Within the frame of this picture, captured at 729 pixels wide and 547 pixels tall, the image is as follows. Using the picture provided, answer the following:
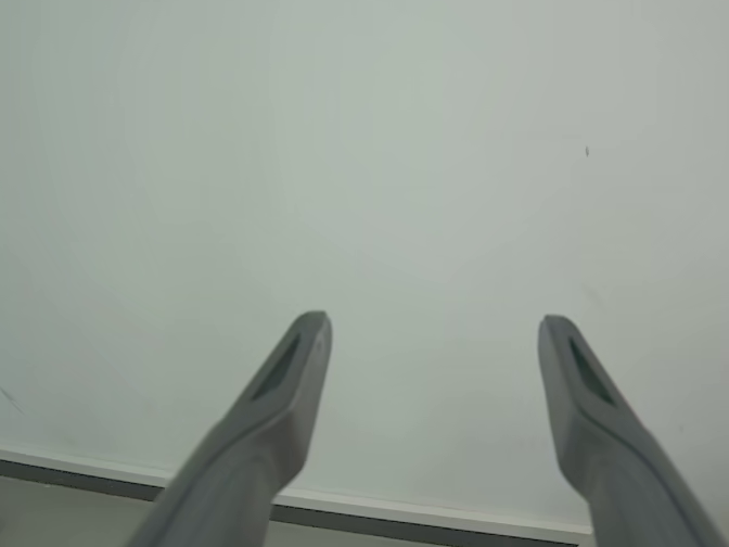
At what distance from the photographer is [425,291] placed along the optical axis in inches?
25.46

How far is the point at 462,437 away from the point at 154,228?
19.40 inches

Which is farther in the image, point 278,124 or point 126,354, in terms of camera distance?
point 126,354

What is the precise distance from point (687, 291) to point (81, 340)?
2.741 ft

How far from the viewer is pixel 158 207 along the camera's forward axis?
717mm

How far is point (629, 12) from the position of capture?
1.559 feet

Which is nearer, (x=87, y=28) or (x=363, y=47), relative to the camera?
(x=363, y=47)

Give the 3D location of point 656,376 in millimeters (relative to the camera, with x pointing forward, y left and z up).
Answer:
(594, -352, -124)

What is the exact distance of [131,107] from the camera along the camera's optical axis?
0.676 metres

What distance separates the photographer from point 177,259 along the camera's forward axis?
2.419ft

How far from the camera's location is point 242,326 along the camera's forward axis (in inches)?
29.43

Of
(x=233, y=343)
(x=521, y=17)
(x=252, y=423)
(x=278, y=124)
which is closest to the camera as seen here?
(x=252, y=423)

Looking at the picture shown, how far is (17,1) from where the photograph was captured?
0.671 meters

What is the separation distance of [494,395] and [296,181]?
0.365 meters

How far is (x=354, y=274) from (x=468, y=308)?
0.485 feet

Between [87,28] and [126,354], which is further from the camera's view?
[126,354]

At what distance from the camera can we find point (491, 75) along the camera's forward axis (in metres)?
0.536

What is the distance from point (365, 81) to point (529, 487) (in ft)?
1.874

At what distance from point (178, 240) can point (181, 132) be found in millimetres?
139

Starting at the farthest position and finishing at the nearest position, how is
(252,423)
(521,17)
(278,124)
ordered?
1. (278,124)
2. (521,17)
3. (252,423)

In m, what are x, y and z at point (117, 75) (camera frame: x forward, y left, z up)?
(0.666, 0.286, 0.230)

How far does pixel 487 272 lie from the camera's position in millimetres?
614

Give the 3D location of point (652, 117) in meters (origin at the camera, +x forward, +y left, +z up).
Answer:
(0.499, -0.286, 0.157)
